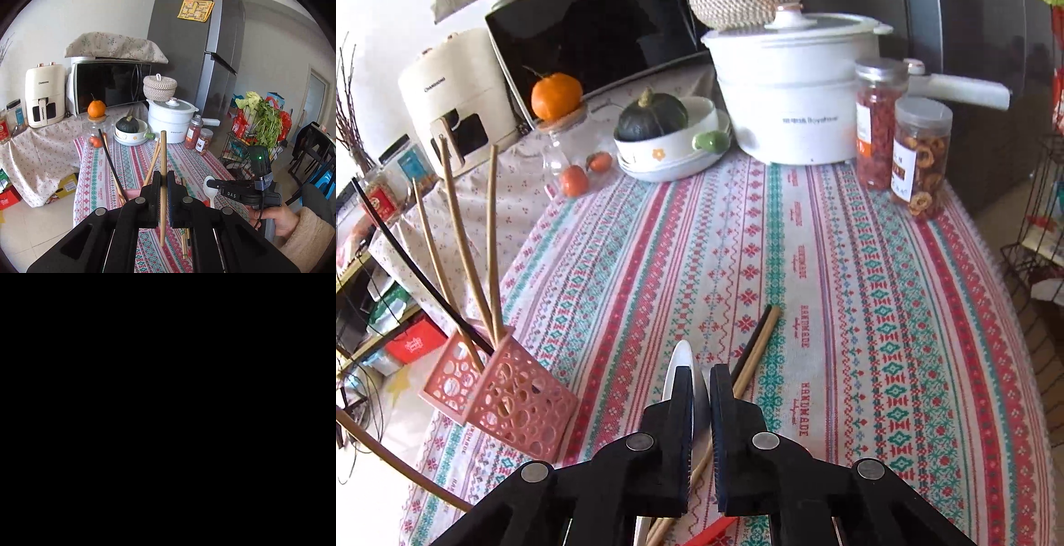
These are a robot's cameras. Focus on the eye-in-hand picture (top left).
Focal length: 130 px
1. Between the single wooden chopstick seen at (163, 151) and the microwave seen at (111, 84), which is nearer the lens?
single wooden chopstick
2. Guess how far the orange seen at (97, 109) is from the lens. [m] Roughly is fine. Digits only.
0.46
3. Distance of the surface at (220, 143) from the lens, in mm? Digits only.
1412
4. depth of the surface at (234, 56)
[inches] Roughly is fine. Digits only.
35
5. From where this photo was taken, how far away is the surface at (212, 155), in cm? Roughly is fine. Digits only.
61
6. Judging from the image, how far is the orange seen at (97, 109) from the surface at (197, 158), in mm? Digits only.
488
